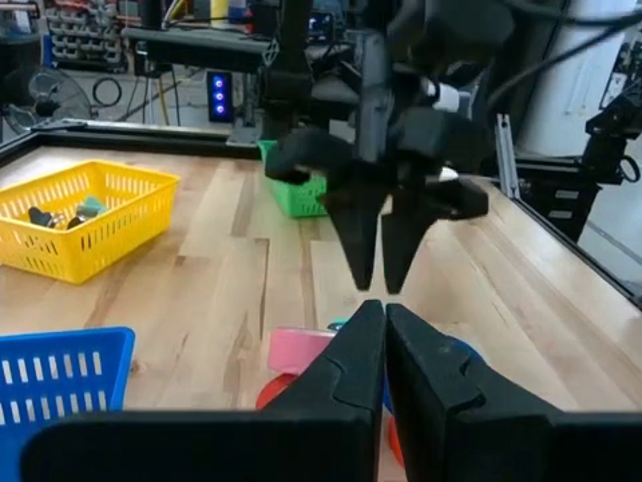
Query: Is the green basket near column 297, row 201 at a distance of less than 21 cm from the tips of the gripper fingers? True or false?
Result: False.
